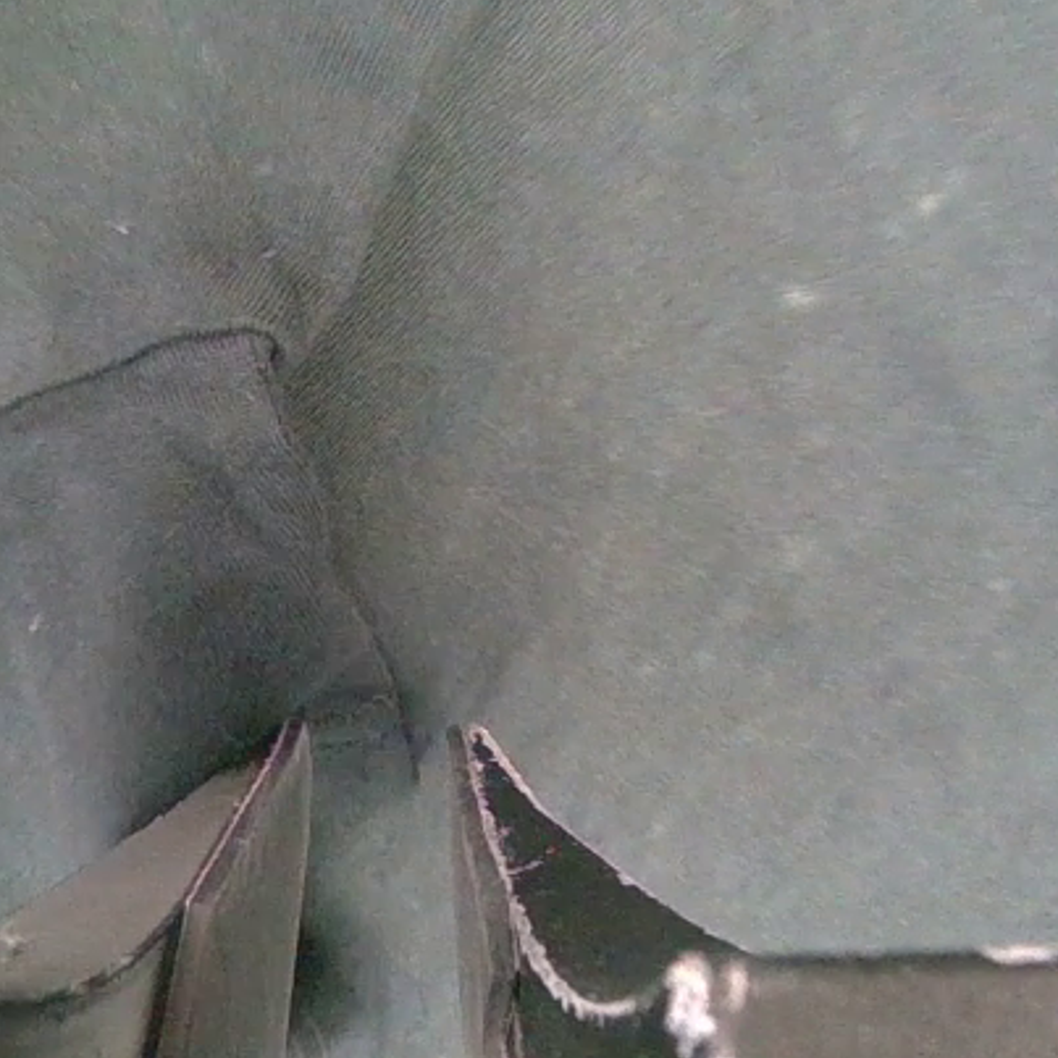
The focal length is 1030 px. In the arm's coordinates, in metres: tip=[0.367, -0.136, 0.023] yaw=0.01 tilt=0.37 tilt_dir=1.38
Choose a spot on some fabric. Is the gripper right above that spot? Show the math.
Fabric: pixel (697, 353)
Going straight down, the gripper lands at: (374, 719)
Error right in the image ≈ 0.045 m
Error up in the image ≈ 0.054 m
Image right, in the arm's axes = (cos(yaw), sin(yaw)) = (cos(0.01), sin(0.01)) = (1.000, 0.010)
Image up, in the arm's axes = (-sin(yaw), cos(yaw)) = (-0.010, 1.000)
Move = error right × image right + error up × image up = 0.045 × (1.000, 0.010) + 0.054 × (-0.010, 1.000) = (0.044, 0.054) m
New position = tip + move = (0.367, -0.136) + (0.044, 0.054) = (0.411, -0.082) m
Distance to move = √(0.044² + 0.054²) = 0.070 m
Lined up (within 0.02 m)? 0.070 ≥ 0.02, so no
